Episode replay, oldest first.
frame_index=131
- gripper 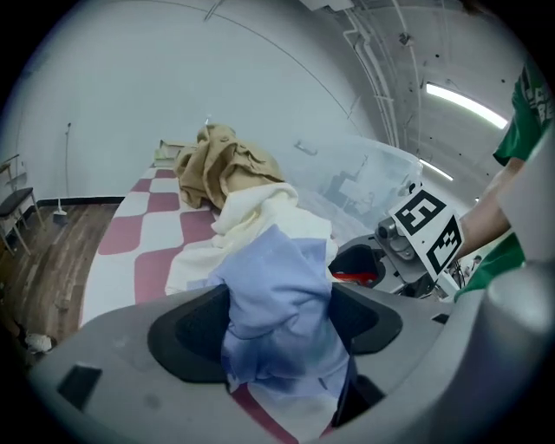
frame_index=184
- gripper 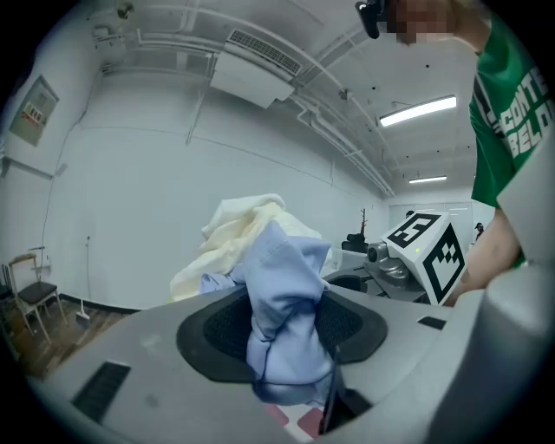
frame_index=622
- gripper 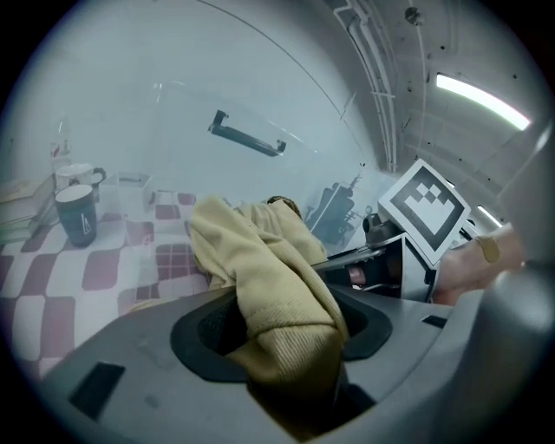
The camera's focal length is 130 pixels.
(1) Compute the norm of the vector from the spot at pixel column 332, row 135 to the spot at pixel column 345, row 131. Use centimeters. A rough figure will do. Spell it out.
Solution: Forty-one centimetres.
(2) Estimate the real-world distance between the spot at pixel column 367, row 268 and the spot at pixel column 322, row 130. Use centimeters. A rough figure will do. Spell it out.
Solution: Two hundred centimetres.
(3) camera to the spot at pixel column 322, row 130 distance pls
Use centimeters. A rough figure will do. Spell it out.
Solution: One hundred fifty-four centimetres.
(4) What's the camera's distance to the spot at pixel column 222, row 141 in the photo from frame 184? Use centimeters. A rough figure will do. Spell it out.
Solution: One hundred forty-four centimetres.
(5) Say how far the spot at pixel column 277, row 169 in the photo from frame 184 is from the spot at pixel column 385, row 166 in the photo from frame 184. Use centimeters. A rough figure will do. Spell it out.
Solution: Three hundred ninety-two centimetres.
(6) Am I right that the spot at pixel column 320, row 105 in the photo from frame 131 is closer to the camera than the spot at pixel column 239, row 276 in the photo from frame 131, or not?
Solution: No.
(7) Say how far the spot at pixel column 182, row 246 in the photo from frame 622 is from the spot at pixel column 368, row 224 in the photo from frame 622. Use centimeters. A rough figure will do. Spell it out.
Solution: Thirty-two centimetres.
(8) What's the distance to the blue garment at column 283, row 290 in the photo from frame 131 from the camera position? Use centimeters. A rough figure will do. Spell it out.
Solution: Seven centimetres.
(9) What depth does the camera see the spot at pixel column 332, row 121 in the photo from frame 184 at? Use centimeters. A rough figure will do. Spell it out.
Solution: Two hundred twenty-four centimetres.
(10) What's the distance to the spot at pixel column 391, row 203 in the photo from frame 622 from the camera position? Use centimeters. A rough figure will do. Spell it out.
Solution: Eight centimetres.
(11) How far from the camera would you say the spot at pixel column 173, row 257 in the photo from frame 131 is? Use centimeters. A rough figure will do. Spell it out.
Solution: Fourteen centimetres.
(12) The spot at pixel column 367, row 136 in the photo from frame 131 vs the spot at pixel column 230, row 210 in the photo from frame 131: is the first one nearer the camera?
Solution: No.
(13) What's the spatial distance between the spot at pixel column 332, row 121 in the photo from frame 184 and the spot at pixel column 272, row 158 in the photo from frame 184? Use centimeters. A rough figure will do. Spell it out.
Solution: One hundred seventy-three centimetres.
